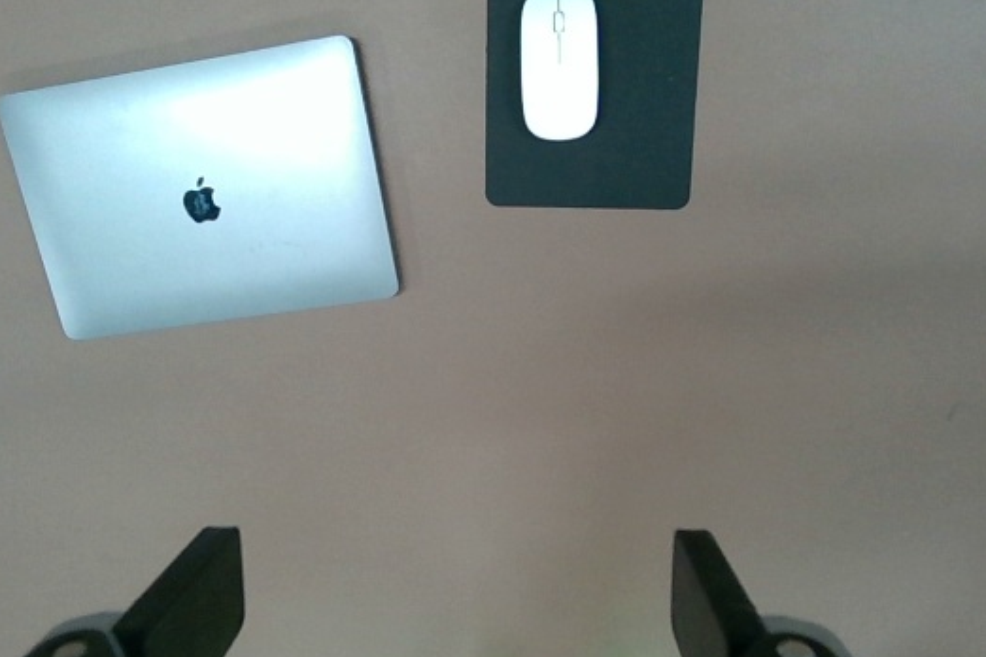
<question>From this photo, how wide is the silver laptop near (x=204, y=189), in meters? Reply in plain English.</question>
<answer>For the silver laptop near (x=204, y=189), the width is 0.211 meters.</answer>
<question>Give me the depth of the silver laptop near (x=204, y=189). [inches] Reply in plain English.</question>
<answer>The distance from the camera to the silver laptop near (x=204, y=189) is 23.7 inches.</answer>
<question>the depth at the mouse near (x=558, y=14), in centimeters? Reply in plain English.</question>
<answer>The estimated depth of the mouse near (x=558, y=14) from the camera is 54.3 centimeters.</answer>
